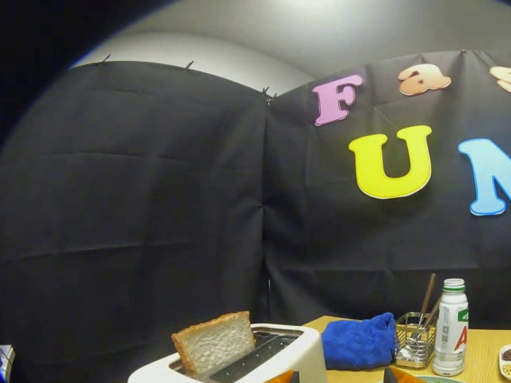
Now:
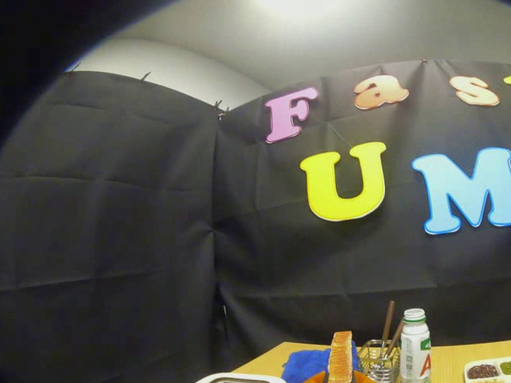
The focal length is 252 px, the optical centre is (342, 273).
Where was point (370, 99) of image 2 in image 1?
[414, 86]
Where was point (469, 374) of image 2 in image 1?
[503, 356]
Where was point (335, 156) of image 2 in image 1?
[382, 138]
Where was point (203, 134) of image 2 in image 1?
[253, 118]
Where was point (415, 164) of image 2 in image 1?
[461, 147]
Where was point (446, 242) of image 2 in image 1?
[490, 224]
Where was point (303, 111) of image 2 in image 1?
[350, 96]
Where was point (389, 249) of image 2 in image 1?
[435, 228]
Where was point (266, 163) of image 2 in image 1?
[315, 144]
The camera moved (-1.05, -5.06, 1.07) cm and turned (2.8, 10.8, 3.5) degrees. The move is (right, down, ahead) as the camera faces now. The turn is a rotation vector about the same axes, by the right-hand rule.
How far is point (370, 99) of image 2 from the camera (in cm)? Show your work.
In image 1: (414, 86)
Lens distortion: too large to triangulate
Depth by eye ≈ 76.7 cm
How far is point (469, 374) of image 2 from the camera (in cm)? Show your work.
In image 1: (503, 356)
Lens distortion: too large to triangulate
Depth by eye ≈ 45.0 cm
